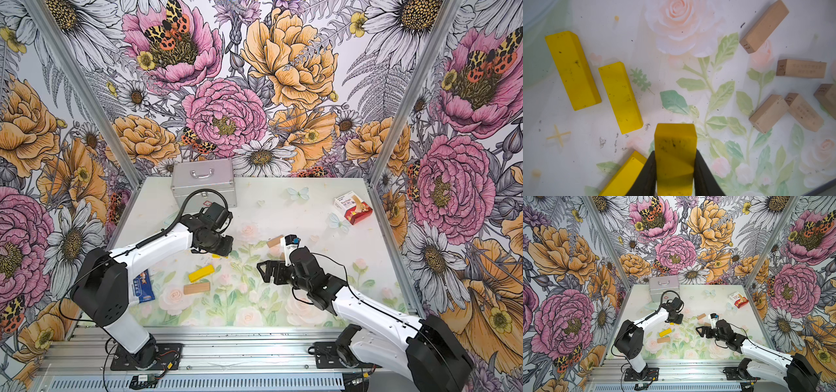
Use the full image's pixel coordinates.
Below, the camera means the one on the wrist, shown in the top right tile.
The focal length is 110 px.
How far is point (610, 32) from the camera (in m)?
0.155
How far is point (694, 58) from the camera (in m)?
0.171
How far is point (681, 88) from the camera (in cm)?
17.3
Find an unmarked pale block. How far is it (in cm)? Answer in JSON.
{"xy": [768, 113], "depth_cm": 17.9}
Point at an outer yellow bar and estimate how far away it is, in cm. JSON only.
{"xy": [572, 69], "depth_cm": 14.0}
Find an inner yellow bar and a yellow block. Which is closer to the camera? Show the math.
Inner yellow bar: at (620, 96), depth ≈ 15.0 cm
Yellow block: at (675, 140), depth ≈ 7.5 cm
Comparison: 7.5 < 15.0
Closer to the camera: yellow block
